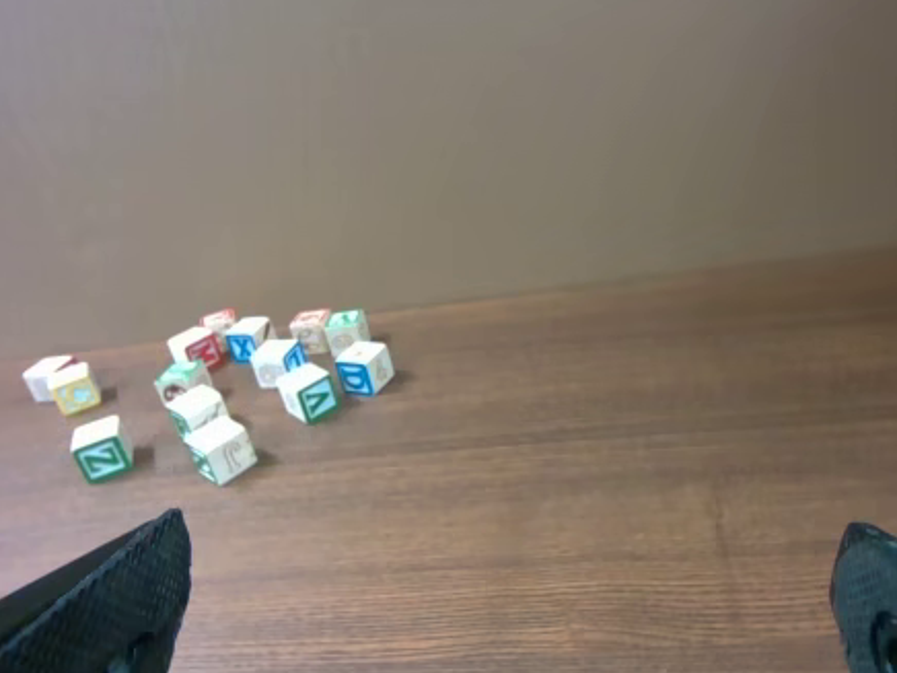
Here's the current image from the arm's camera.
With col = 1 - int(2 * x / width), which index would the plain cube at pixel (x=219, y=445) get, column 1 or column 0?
Column 1.
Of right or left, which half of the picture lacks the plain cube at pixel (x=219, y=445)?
Right.
